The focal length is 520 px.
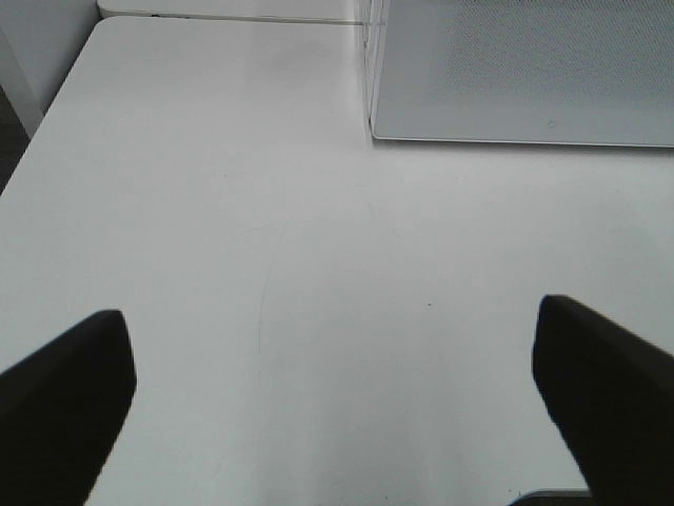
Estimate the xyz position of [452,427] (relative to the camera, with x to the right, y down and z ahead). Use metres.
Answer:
(0.082, 0.138, 0.365)

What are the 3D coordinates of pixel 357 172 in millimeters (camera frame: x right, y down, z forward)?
(23, -59, 532)

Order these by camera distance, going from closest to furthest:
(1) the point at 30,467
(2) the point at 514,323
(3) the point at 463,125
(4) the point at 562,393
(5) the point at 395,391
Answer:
(1) the point at 30,467
(4) the point at 562,393
(5) the point at 395,391
(2) the point at 514,323
(3) the point at 463,125

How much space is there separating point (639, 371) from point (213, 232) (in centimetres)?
42.0

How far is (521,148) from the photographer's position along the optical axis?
55.9 centimetres

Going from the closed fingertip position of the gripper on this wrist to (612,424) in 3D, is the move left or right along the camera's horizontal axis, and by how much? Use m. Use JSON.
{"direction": "right", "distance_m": 0.050}

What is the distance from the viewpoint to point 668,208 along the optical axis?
0.506 metres

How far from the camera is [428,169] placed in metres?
0.536

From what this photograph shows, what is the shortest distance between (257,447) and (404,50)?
0.344 metres

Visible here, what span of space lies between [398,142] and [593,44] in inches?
7.85

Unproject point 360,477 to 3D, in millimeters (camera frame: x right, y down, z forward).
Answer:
(17, 161, 342)

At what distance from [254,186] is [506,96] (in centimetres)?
26.0

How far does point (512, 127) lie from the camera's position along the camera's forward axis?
1.746 feet

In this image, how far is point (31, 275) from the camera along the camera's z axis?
0.438 m

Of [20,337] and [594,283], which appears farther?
[594,283]

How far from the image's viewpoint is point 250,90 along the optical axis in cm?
61.8

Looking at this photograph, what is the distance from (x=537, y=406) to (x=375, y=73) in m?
0.322

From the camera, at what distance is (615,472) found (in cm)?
9.5

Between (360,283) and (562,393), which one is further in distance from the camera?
(360,283)

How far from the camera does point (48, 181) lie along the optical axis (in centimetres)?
51.0

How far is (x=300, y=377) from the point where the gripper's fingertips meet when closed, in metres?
0.277

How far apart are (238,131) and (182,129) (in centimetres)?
6.0

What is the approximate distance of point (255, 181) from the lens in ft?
1.701

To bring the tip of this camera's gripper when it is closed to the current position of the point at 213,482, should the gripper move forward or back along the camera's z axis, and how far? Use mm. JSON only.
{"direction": "forward", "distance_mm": 217}

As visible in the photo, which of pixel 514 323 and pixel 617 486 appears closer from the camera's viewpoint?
pixel 617 486

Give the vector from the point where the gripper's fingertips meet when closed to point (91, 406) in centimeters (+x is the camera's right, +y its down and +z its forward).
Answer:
(-4.7, 0.3, -1.9)

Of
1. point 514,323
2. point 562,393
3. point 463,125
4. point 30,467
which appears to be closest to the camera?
point 30,467
